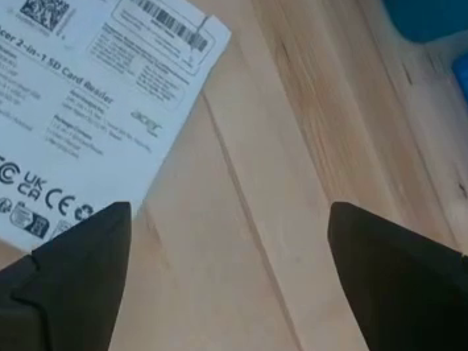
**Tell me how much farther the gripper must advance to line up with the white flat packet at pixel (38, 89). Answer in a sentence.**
Projected onto the approach axis, the distance from the fingertips to the white flat packet at pixel (38, 89) comes to 4.6 centimetres.

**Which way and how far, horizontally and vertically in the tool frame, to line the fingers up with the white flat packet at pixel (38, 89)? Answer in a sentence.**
Move the gripper 6.2 centimetres to the left and 2.2 centimetres up.

